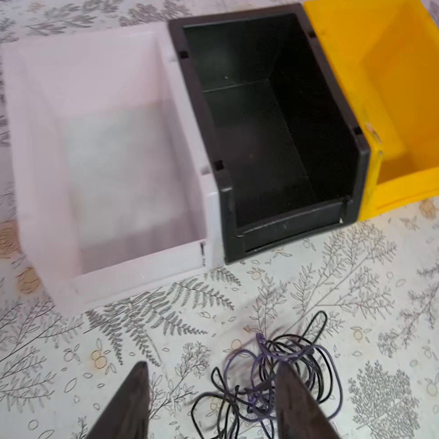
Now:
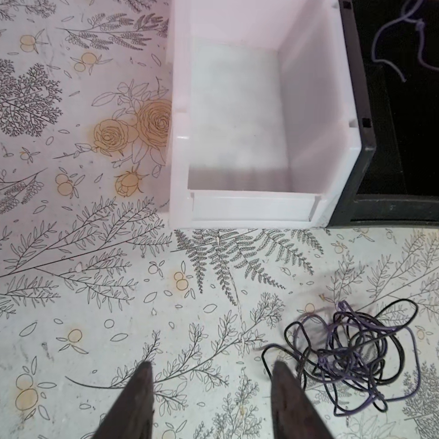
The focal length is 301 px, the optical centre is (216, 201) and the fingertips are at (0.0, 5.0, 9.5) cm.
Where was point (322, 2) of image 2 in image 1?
[162, 58]
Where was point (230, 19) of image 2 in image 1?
[95, 92]
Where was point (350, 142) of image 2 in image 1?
[207, 188]
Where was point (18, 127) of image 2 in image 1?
out of view
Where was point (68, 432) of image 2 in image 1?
out of view
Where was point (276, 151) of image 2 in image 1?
[173, 199]
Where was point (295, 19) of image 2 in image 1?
[156, 72]
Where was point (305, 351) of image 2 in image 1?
[236, 392]
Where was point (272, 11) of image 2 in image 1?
[130, 73]
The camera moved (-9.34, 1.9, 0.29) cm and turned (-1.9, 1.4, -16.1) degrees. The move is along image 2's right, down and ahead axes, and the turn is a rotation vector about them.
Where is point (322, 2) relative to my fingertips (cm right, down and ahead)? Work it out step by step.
Same point in image 1: (162, 58)
Lens distortion: small
Without the rotation = (162, 58) rotated by (1.9, -1.4, 16.1) degrees = (198, 35)
Parallax in x = 198 - 322 = -124 px
Pixels from centre = 198 - 216 = -18 px
Depth = (focal length * move right - pixels from centre * move ahead) / parallax = (301 * (-9.34) - (-18) * 0.29) / (-124) = (-2811.34 - (-5.22)) / (-124) = -2806.12 / (-124) = 22.6 cm
Right of the camera: about 8.0 cm
Down from the camera: about -14.0 cm
Offset = (right, down, depth) - fingertips = (8.0, -14.0, 22.6) - (0.0, 5.0, 9.5) = (8.0, -19.0, 13.1) cm
Would closing now pinch that exact spot? no
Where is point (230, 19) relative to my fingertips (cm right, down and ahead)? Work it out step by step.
Same point in image 1: (95, 92)
Lens distortion: small
Without the rotation = (95, 92) rotated by (1.9, -1.4, 16.1) degrees = (122, 48)
Parallax in x = 122 - 230 = -108 px
Pixels from centre = 122 - 216 = -94 px
Depth = (focal length * move right - pixels from centre * move ahead) / parallax = (301 * (-9.34) - (-94) * 0.29) / (-108) = (-2811.34 - (-27.26)) / (-108) = -2784.08 / (-108) = 25.8 cm
Right of the camera: about 1.1 cm
Down from the camera: about -14.7 cm
Offset = (right, down, depth) - fingertips = (1.1, -14.7, 25.8) - (0.0, 5.0, 9.5) = (1.1, -19.7, 16.3) cm
Would closing now pinch that exact spot? no
